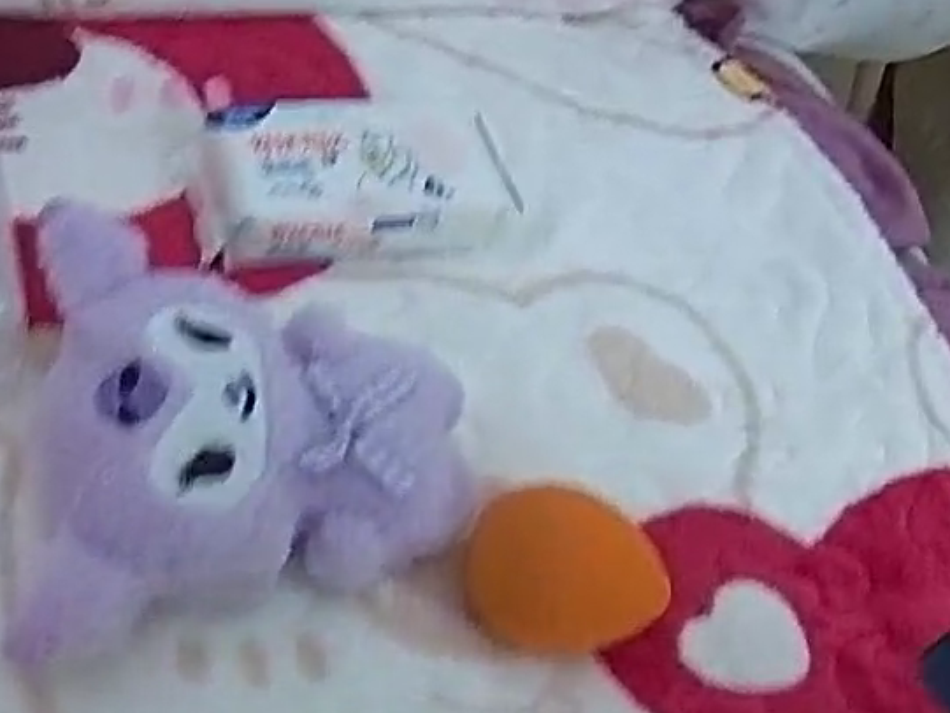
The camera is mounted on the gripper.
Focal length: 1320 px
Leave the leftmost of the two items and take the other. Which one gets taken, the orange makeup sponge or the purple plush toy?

the orange makeup sponge

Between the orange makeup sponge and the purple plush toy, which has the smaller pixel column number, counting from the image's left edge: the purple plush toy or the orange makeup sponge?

the purple plush toy

